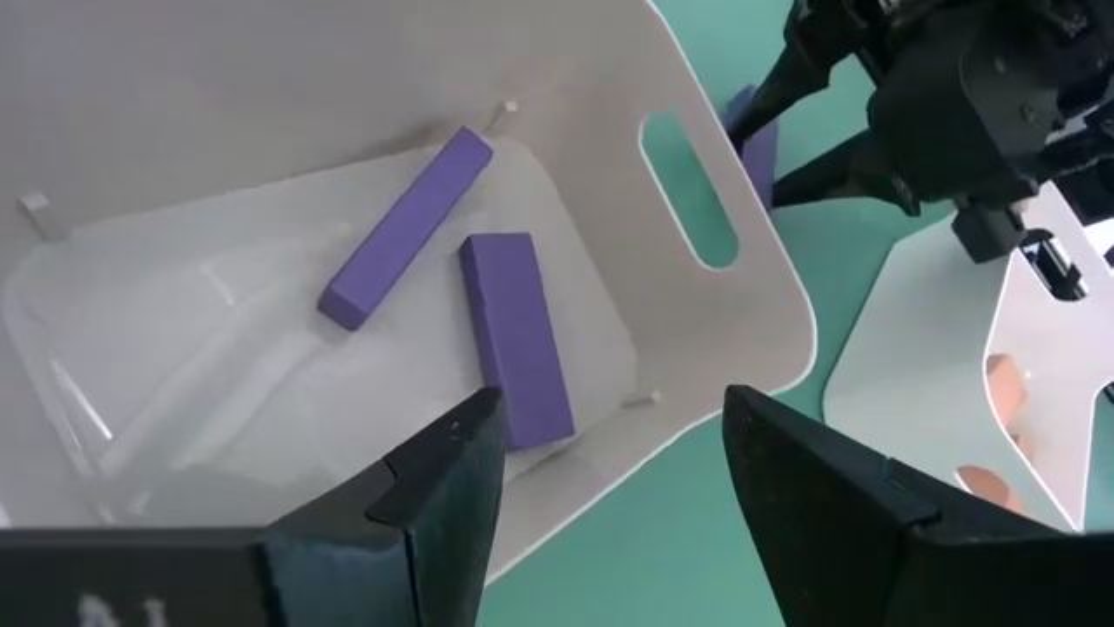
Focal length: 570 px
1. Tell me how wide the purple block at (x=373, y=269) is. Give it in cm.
1.3 cm
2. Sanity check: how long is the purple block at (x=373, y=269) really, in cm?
7.6 cm
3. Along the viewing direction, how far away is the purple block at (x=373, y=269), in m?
0.163 m
